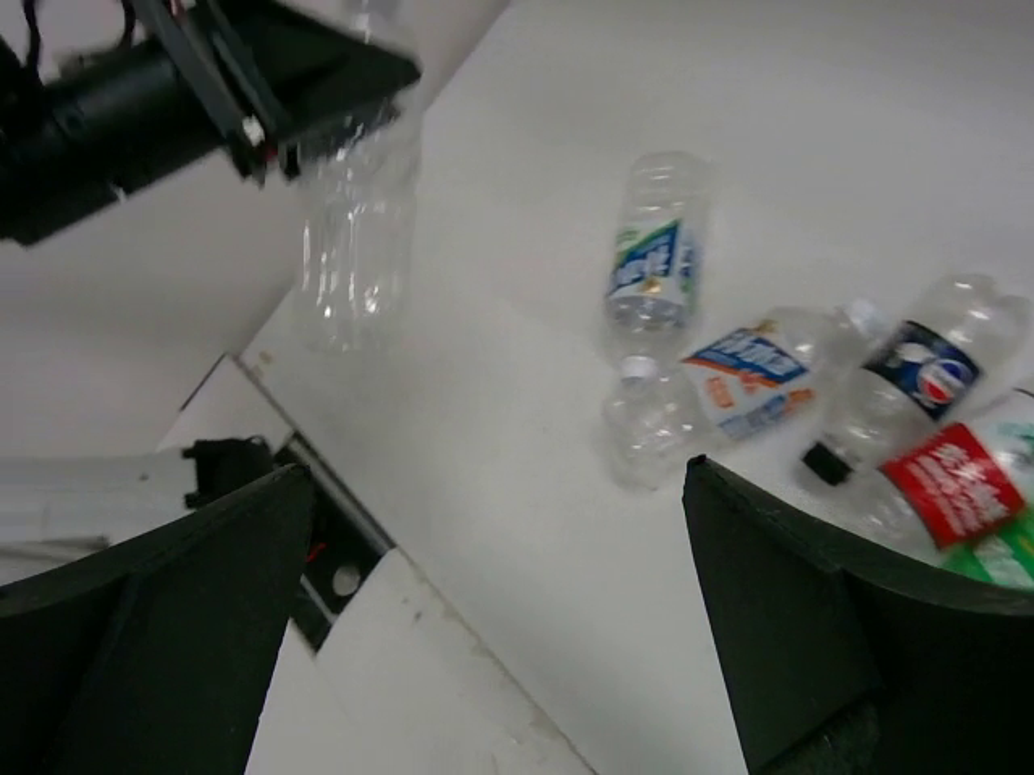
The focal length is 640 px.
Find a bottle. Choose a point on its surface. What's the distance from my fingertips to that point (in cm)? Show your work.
Where the fingertips would meet: pixel (497, 474), depth ≈ 14.9 cm
Bottle: pixel (963, 330), depth ≈ 37.8 cm
Ahead = object depth − fingertip depth = 37.8 − 14.9 = 22.9 cm
Right of the fingertips ≈ 27.1 cm
Down from the fingertips ≈ -5.6 cm
Distance = √(ahead² + right² + down²) = √(22.9² + 27.1² + (-5.6)²) = 35.9 cm
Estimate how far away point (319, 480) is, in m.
0.657
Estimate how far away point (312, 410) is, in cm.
70.8
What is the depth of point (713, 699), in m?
0.420
